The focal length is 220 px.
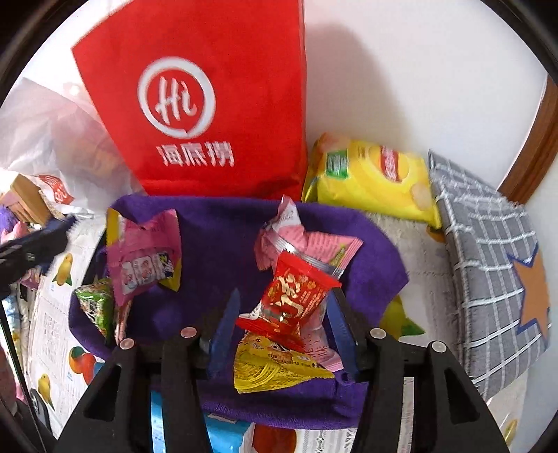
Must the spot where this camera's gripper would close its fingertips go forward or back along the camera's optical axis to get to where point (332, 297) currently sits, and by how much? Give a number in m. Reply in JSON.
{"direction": "back", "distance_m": 0.031}

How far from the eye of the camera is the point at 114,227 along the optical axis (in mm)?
173

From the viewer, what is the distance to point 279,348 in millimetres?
132

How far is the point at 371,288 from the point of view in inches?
6.98

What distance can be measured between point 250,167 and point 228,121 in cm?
5.4

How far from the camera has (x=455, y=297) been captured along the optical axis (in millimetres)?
189

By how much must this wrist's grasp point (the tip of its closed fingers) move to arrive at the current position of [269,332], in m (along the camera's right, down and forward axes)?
(-0.011, 0.032, 0.014)

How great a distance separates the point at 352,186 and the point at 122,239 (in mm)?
249

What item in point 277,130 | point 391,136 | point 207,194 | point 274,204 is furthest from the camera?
point 391,136

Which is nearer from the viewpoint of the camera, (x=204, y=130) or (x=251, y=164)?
(x=204, y=130)

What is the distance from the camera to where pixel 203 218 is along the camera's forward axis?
0.805 ft

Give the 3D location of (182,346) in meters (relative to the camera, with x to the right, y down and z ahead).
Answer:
(-0.036, 0.039, 0.063)

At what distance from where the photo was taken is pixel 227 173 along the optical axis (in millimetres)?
210

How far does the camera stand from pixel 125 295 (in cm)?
15.5

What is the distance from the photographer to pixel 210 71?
11.8cm

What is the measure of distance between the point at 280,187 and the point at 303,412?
0.213m

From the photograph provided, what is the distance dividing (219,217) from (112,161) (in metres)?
0.194

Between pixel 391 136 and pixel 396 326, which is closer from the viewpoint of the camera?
pixel 396 326

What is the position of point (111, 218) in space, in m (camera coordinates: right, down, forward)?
(-0.184, -0.020, 0.175)

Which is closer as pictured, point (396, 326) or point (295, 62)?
point (295, 62)

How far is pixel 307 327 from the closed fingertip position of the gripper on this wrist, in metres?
0.043

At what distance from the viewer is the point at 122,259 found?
16.2 cm

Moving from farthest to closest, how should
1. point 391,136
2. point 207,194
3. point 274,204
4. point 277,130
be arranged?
point 391,136 → point 207,194 → point 274,204 → point 277,130

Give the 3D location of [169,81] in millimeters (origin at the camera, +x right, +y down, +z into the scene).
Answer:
(-94, -129, 124)

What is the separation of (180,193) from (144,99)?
0.131m

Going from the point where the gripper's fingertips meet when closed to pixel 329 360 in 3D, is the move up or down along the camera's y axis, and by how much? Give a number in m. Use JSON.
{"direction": "down", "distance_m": 0.061}

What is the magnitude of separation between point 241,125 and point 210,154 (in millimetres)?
49
